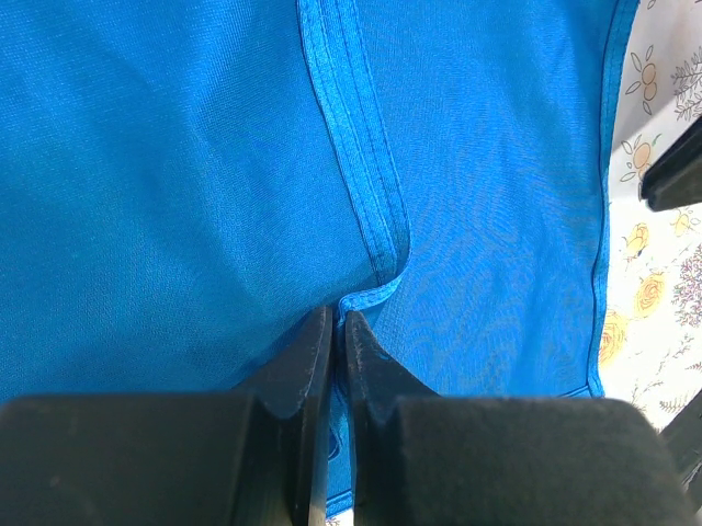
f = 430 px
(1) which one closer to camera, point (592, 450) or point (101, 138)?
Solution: Point (592, 450).
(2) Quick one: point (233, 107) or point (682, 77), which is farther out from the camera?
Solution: Point (682, 77).
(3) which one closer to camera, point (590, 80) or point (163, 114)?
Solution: Point (163, 114).
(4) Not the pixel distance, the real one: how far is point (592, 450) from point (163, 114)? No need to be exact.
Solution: About 12 cm.
